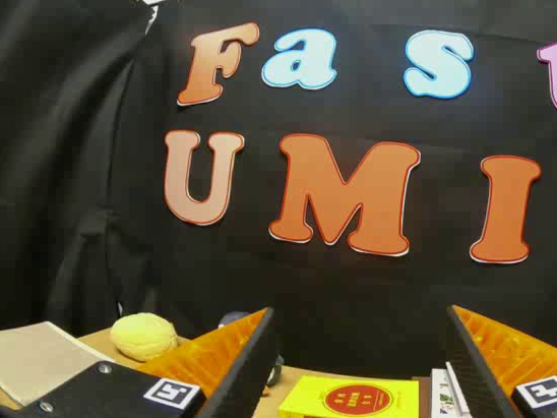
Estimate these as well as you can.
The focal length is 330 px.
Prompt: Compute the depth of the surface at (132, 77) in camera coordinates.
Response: About 45.8 in

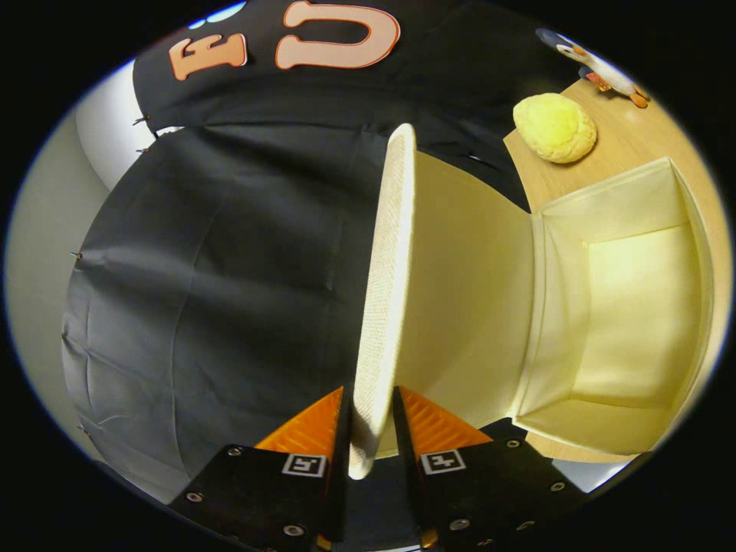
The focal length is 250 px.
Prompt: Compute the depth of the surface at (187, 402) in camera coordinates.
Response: About 17.5 in

